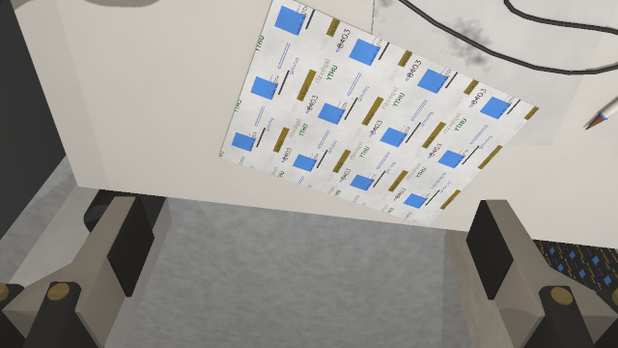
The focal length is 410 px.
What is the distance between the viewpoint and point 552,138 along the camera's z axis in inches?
17.96

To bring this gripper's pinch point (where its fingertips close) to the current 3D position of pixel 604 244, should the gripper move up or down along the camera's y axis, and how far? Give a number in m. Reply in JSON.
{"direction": "down", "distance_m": 0.085}

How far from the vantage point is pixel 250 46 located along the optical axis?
1.321ft

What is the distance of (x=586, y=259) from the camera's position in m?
1.523

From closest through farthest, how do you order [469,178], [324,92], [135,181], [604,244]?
1. [324,92]
2. [469,178]
3. [135,181]
4. [604,244]

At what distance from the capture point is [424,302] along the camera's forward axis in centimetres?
236.8

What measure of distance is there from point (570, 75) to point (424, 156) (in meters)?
0.164

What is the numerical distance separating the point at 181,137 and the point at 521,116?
1.262 ft

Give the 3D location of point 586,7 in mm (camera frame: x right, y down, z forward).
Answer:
(246, -148, 361)

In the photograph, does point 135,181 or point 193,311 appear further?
point 193,311

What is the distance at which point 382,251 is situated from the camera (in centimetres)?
207.3

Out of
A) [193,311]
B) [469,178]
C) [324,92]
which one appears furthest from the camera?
[193,311]

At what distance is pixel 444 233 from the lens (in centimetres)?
195.7

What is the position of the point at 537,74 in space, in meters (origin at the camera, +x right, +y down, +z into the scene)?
(0.228, -0.099, 0.406)

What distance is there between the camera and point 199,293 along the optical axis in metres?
2.415

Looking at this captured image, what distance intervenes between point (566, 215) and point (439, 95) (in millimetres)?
272

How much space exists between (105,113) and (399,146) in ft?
1.113

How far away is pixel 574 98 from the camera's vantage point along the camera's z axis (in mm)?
424

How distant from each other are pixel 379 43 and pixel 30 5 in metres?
0.333

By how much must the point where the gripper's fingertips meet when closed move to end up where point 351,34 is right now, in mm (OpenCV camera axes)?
(40, -147, 255)

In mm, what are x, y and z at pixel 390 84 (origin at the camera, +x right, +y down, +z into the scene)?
(84, -92, 420)

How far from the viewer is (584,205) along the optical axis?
0.527 metres

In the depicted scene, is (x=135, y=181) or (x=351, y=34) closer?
(x=351, y=34)

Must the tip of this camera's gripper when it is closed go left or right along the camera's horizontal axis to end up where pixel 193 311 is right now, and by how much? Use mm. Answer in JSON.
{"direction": "left", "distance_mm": 728}

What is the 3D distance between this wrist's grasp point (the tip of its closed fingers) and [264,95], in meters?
0.323

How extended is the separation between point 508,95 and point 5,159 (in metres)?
0.570
